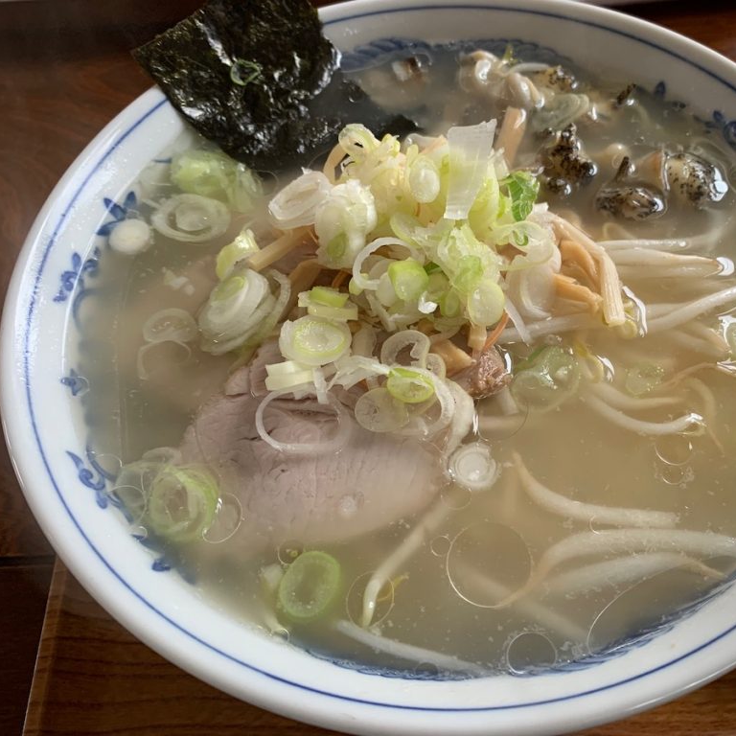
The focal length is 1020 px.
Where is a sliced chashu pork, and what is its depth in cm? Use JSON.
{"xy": [304, 479], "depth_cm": 23.0}
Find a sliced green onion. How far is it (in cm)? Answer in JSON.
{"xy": [467, 166], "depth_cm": 22.6}
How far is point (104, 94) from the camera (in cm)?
32.1
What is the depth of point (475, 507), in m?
0.233
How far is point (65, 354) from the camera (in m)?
0.239
